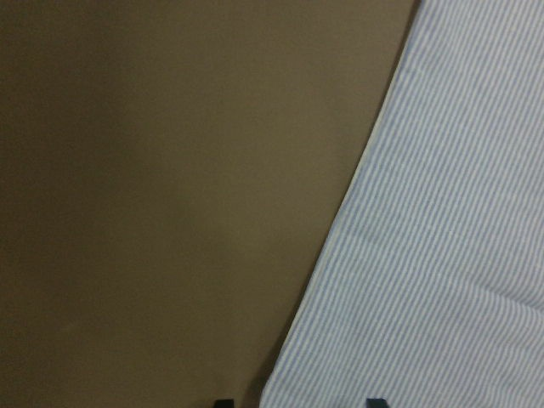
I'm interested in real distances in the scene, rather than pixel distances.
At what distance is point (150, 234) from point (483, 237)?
0.134 meters

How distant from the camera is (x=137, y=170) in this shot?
0.488 feet

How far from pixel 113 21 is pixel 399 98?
0.113 meters

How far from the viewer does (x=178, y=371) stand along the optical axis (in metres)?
0.153

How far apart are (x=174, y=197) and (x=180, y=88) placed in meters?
0.041

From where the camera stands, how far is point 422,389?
0.528 feet

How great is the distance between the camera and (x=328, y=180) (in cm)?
15.7

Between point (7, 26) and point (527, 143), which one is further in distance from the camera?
point (527, 143)

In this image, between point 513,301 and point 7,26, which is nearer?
point 7,26

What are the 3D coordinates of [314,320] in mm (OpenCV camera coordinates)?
(17, 45, 155)

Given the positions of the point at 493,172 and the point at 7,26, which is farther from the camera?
the point at 493,172

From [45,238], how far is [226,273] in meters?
0.068

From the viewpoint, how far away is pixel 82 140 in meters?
0.146

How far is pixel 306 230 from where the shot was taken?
0.157 meters

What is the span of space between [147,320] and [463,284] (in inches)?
5.02

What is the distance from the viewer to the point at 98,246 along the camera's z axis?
0.486 ft

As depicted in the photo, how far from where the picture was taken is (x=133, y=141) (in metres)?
0.148

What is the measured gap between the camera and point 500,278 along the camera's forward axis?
16.4 cm

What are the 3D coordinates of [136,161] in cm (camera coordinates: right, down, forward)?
(-5.1, -1.7, 14.9)

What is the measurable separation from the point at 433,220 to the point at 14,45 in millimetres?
173

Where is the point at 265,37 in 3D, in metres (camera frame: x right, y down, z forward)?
(-0.003, -0.065, 0.153)
